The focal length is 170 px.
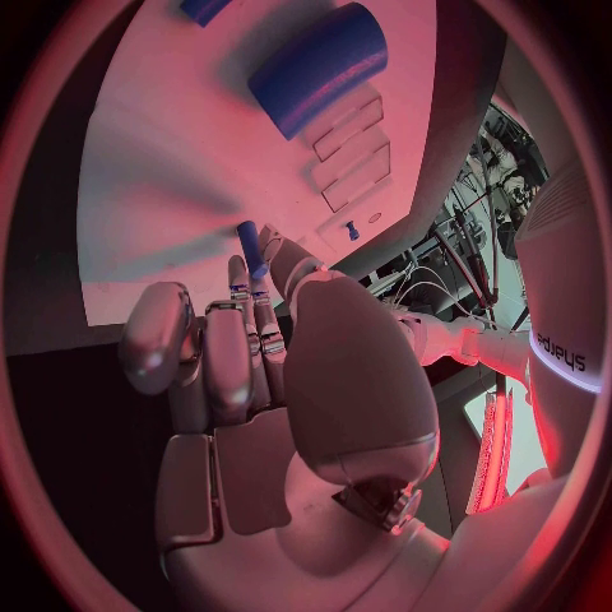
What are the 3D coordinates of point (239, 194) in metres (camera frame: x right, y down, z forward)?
(-0.049, -0.069, 0.119)

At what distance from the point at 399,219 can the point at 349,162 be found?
27.3cm

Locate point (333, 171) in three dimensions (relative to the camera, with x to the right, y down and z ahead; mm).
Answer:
(25, -85, 119)

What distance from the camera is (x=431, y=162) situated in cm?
17.1

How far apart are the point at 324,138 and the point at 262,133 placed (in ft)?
0.139

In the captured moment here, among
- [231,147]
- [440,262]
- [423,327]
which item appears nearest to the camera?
[231,147]

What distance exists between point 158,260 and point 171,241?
0.081 feet

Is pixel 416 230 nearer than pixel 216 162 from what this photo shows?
No

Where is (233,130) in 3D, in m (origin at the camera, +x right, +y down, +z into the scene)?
(-0.039, -0.082, 0.076)

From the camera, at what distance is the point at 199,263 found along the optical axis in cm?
16.3

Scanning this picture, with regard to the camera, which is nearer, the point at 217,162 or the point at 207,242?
the point at 217,162

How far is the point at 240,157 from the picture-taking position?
0.306 feet

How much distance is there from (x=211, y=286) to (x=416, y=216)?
0.441 metres

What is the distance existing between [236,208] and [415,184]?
260 millimetres

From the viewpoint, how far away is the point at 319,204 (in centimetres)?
17.3

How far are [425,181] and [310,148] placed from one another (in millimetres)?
233

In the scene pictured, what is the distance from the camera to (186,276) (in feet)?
0.552

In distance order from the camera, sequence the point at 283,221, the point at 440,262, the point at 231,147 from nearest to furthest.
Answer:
1. the point at 231,147
2. the point at 283,221
3. the point at 440,262

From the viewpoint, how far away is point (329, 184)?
126 millimetres

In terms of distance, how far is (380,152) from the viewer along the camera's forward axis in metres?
0.110

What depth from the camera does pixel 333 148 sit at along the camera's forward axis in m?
0.104

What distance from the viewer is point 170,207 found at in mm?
94

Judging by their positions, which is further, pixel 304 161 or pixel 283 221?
pixel 283 221
